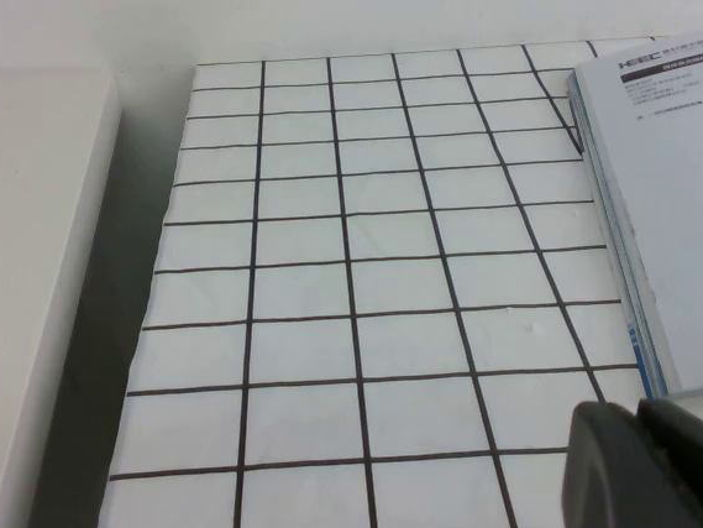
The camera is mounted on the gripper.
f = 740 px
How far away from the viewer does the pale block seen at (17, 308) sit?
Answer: Around 15.1 in.
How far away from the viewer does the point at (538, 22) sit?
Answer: Around 22.9 in.
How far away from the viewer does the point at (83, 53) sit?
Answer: Around 22.4 in.
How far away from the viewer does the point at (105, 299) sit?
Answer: Around 28.6 in.
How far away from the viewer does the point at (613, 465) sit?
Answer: Around 3.5 in.
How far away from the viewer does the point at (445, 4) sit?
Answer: Around 22.3 in.
